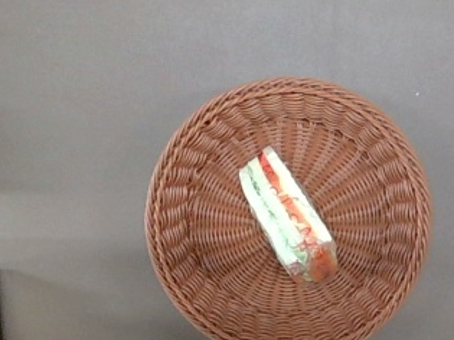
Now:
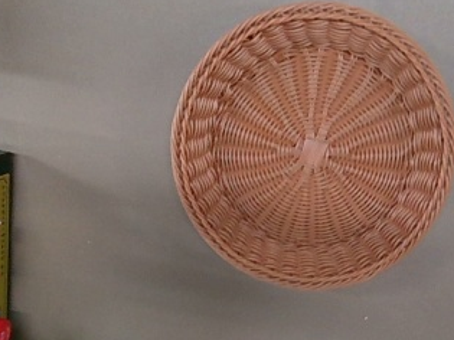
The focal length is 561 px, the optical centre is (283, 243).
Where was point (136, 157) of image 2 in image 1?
[116, 254]
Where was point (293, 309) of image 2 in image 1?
out of view
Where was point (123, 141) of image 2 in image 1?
[101, 240]
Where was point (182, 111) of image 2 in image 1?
[152, 204]
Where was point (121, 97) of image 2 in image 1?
[93, 198]
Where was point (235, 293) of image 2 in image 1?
out of view
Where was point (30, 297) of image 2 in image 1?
out of view
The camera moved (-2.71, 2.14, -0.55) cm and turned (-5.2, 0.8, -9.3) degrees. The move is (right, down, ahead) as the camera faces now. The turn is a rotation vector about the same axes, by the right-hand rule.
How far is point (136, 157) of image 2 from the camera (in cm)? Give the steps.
In image 1: (116, 254)
Lens distortion: small
With the camera's turn undone = (116, 254) rotated by (5.2, -0.8, 9.3) degrees = (111, 175)
Shift in x = 111 − 136 = -25 px
Pixels from centre = 111 − 283 = -172 px
Depth = (focal length × move right − pixels from centre × move ahead) / shift = (561 × (-2.71) − (-172) × (-0.55)) / (-25) = (-1520.31 − 94.6) / (-25) = -1614.91 / (-25) = 64.6 cm
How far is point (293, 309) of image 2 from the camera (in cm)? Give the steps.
In image 1: out of view, so can't triangulate
Depth ≈ 68.5 cm
